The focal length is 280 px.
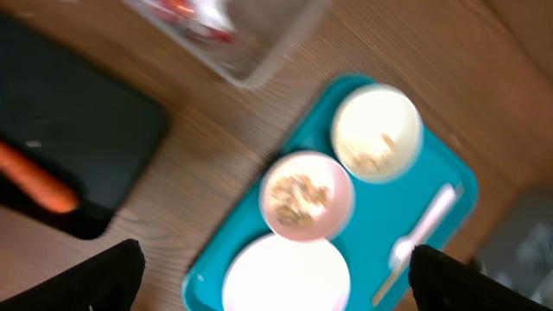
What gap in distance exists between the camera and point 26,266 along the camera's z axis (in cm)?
35.8

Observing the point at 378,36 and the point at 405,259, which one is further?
the point at 405,259

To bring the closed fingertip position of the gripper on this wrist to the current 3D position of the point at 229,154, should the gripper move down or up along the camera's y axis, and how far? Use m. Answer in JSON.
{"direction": "up", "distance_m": 0.037}

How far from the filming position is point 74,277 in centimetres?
6.6

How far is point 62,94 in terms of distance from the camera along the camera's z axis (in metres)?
0.33

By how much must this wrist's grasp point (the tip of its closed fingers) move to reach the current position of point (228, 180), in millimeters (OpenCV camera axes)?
(-66, -1, 290)

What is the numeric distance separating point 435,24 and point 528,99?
207 millimetres

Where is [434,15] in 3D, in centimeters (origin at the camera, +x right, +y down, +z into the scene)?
(22.4, -20.2, 39.8)

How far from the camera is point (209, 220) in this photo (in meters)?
0.39

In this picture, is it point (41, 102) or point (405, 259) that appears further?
point (405, 259)

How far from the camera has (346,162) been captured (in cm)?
37.7

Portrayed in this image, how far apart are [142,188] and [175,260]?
0.11 m

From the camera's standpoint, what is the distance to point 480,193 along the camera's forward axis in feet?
1.51

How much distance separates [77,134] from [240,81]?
21.1cm

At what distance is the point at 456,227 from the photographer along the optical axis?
46.4 cm

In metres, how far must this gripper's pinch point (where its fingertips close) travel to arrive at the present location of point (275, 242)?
0.32

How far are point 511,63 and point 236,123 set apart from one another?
0.43 meters

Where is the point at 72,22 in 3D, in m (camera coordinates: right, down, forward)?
(-0.238, -0.156, 0.321)

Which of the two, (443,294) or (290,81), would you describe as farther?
(290,81)

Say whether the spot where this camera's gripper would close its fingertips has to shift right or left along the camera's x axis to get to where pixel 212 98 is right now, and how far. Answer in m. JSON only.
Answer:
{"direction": "left", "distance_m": 0.084}

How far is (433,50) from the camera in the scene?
40.6 cm

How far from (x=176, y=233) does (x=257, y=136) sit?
6.84 inches

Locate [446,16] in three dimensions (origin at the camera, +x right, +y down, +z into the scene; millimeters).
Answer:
(244, -202, 402)

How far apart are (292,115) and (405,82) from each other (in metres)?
0.17

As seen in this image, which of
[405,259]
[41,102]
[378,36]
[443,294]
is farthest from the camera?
[405,259]

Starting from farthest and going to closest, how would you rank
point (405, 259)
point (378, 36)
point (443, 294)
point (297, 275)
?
point (405, 259)
point (297, 275)
point (378, 36)
point (443, 294)

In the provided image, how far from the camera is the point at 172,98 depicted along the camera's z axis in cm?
35.4
